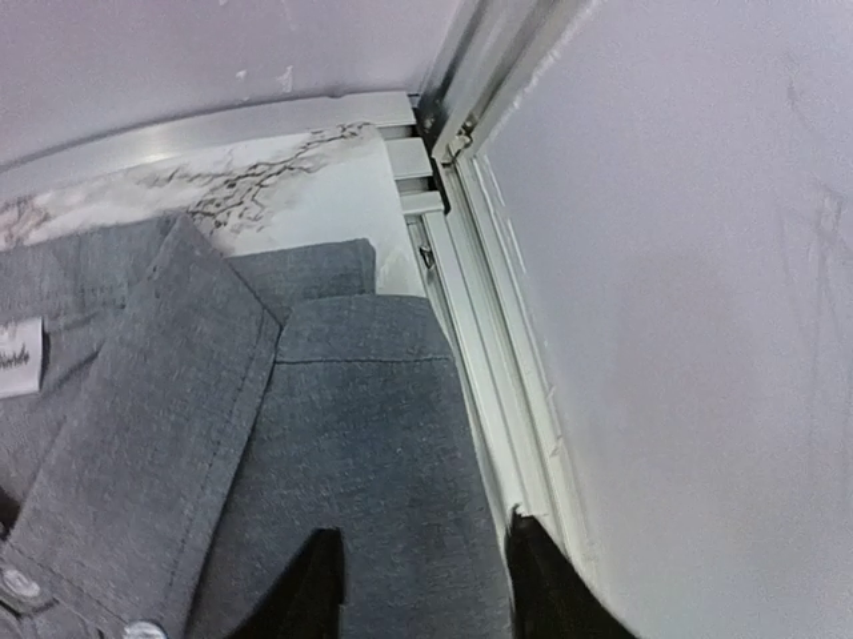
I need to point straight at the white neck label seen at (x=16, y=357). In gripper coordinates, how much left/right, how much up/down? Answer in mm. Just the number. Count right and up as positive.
[-115, 35]
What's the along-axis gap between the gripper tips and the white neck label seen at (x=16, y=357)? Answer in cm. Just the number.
2.1
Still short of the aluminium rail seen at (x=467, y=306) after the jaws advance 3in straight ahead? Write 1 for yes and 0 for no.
1
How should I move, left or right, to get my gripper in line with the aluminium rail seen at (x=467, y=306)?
right
